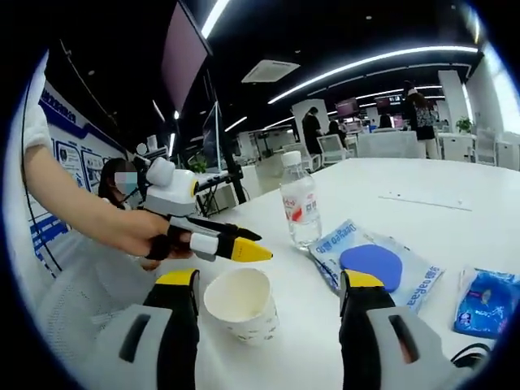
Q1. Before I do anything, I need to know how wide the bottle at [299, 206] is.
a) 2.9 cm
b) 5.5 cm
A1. b)

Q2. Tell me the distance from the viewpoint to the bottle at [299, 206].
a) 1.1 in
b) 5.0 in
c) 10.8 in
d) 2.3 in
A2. c)

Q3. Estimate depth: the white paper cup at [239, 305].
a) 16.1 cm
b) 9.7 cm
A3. a)

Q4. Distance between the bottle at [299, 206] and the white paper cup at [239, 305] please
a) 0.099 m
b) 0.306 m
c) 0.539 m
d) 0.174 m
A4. d)

